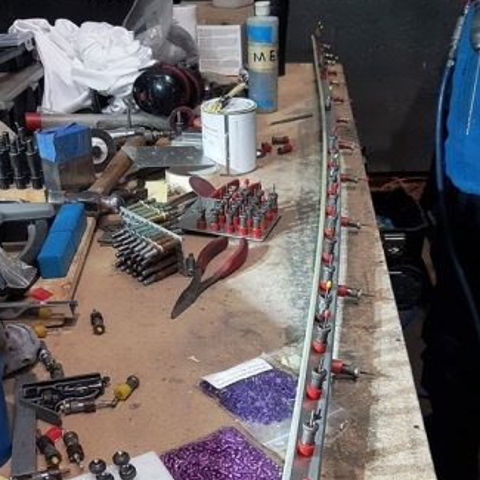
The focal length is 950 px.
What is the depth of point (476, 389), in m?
1.684
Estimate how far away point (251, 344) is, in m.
1.089
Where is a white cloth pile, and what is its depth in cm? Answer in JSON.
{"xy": [84, 61], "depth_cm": 191.7}
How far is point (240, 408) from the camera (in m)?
0.971
